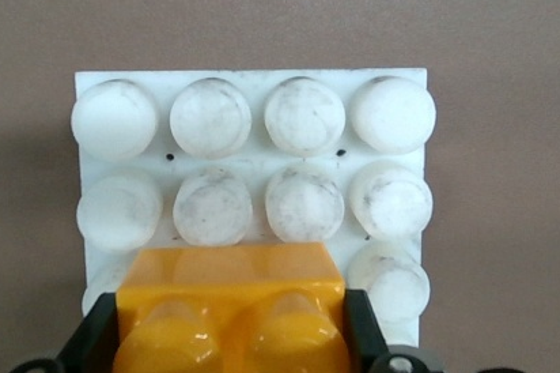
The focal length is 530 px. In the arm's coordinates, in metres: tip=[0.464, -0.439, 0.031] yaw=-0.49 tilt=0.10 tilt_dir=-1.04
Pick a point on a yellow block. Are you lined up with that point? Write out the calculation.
Yellow block: at (241, 319)
Where the gripper would land: (234, 314)
Gap right in the picture: about 0.001 m
Gap up in the picture: about 0.009 m
Picture right, in the arm's axes = (cos(yaw), sin(yaw)) = (cos(-0.49), sin(-0.49)) = (0.882, -0.471)
Picture up, in the arm's axes = (-sin(yaw), cos(yaw)) = (0.471, 0.882)
Move = gap right * picture right + gap up * picture up = 0.001 * (0.882, -0.471) + 0.009 * (0.471, 0.882) = (0.005, 0.007) m
Goal = tip + move = (0.464, -0.439) + (0.005, 0.007) = (0.469, -0.432) m
Distance to move = sqrt(0.005^2 + 0.007^2) = 0.009 m
Lined up (within 0.02 m)? 0.009 < 0.02, so yes
